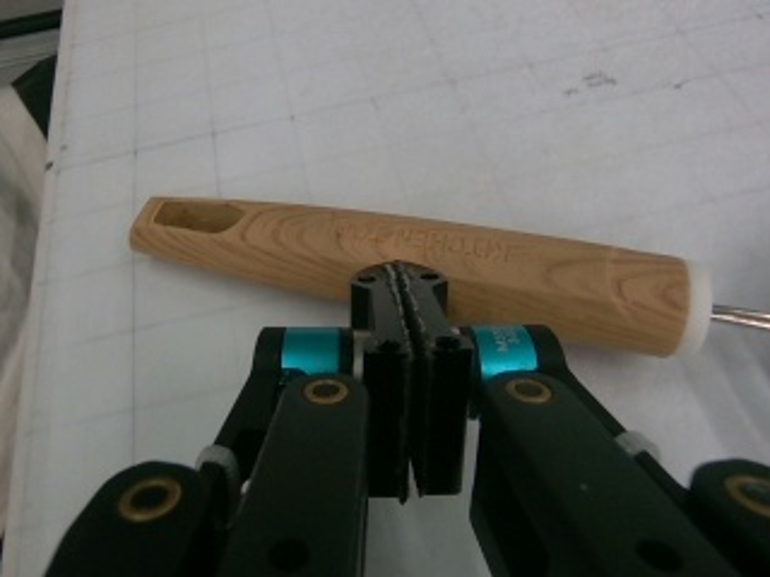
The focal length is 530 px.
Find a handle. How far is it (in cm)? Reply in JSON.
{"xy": [311, 241], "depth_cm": 10.4}
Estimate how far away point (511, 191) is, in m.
0.134
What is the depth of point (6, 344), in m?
0.195
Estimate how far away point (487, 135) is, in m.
0.144
